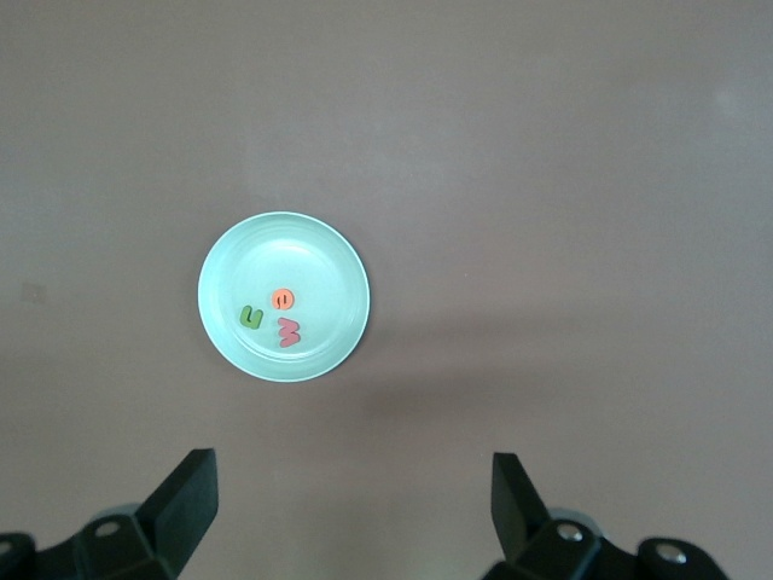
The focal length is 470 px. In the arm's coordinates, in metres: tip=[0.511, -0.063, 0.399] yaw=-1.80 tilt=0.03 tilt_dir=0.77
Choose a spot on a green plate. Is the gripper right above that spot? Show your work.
Green plate: at (303, 249)
Going straight down, the gripper lands at: (385, 308)
Offset right in the picture ≈ -0.096 m
Offset up in the picture ≈ 0.071 m
Picture right, in the arm's axes = (cos(yaw), sin(yaw)) = (cos(-1.80), sin(-1.80)) = (-0.227, -0.974)
Picture up, in the arm's axes = (-sin(yaw), cos(yaw)) = (0.974, -0.227)
Move = offset right × picture right + offset up × picture up = -0.096 × (-0.227, -0.974) + 0.071 × (0.974, -0.227) = (0.091, 0.077) m
New position = tip + move = (0.511, -0.063) + (0.091, 0.077) = (0.602, 0.014) m
Distance to move = √(0.091² + 0.077²) = 0.119 m
Lined up (within 0.02 m)? 0.119 ≥ 0.02, so no
